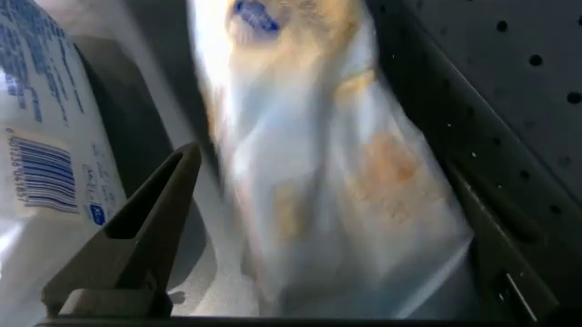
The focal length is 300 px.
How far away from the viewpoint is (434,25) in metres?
0.203

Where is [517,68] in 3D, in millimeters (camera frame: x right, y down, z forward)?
(128, -54, 166)

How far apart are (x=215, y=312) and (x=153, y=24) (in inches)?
8.94

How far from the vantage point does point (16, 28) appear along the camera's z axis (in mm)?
132

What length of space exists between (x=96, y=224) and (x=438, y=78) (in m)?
0.229

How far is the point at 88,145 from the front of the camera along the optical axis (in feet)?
0.468

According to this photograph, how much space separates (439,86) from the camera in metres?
0.219

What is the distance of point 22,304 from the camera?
95mm

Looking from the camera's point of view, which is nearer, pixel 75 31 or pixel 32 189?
pixel 32 189

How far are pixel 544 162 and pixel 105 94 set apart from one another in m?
0.299

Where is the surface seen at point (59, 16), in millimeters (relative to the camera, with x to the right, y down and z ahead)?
(-194, -124, 247)

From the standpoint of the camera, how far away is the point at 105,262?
0.070 m

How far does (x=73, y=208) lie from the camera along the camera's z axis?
0.112 m

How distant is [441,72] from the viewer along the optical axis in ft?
0.694

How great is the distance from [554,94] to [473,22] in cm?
6.2

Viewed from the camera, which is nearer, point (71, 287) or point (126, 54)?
point (71, 287)

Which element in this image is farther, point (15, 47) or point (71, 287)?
point (15, 47)
